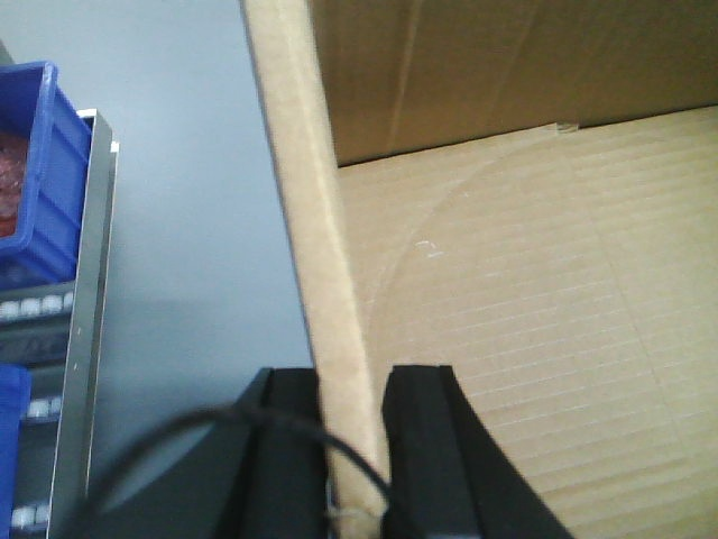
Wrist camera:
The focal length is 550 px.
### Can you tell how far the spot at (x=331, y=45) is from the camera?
236 millimetres

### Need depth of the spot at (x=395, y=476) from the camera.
87 millimetres

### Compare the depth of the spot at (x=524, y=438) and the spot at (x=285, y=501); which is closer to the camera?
The spot at (x=285, y=501)

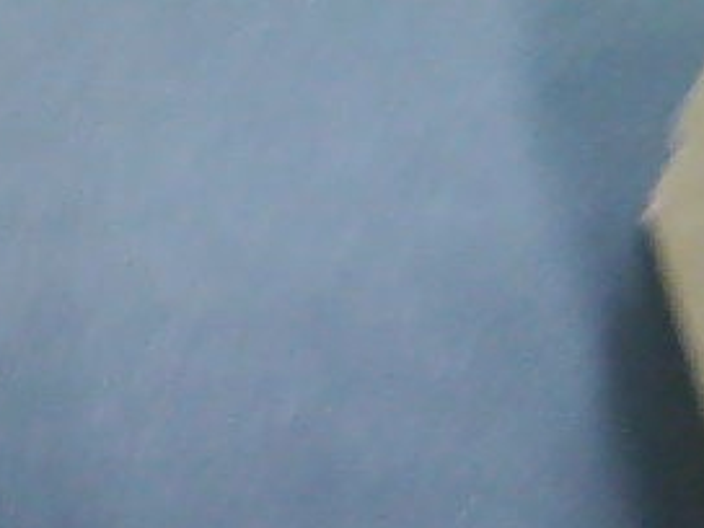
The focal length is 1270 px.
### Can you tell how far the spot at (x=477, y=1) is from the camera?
501 millimetres

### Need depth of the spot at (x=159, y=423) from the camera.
385 millimetres

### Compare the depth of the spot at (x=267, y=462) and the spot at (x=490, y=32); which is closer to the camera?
The spot at (x=267, y=462)

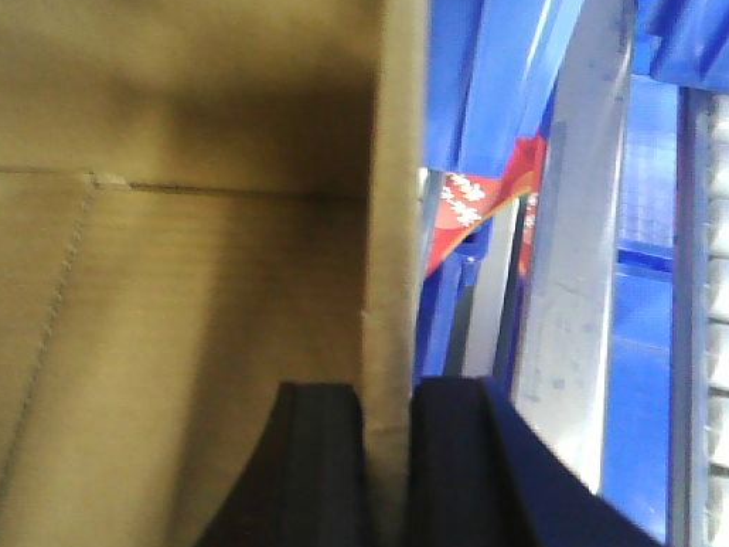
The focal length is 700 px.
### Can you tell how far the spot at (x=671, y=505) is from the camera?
337 millimetres

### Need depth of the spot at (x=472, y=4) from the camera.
280 millimetres

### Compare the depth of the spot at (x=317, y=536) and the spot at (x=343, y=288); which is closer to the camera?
The spot at (x=317, y=536)

